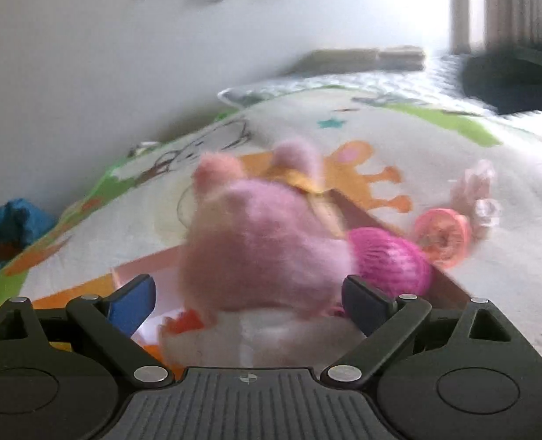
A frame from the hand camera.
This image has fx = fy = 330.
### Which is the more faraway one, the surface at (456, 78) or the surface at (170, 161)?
surface at (456, 78)

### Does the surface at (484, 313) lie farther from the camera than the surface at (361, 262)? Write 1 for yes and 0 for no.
0

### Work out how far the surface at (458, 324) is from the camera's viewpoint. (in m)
0.076

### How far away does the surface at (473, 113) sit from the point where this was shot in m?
0.653

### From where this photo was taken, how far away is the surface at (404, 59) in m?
0.939

